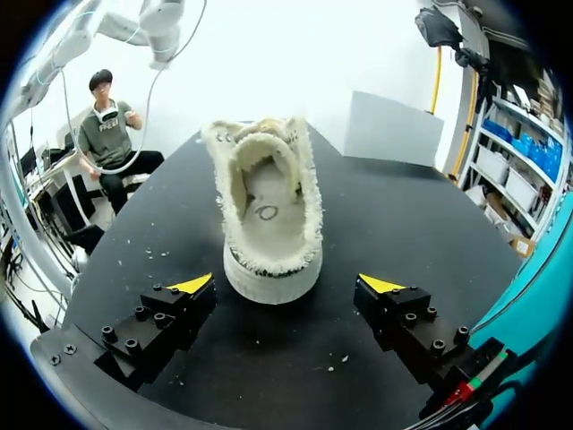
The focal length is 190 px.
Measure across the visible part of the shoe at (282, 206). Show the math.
Actual size ≈ 6.7 cm
Endpoints: (223, 217), (320, 200)
Size in the image = sqrt((320 - 223)^2 + (217 - 200)^2) = 98 px
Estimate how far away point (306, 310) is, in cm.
12.0
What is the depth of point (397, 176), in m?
0.313
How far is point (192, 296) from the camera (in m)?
0.076
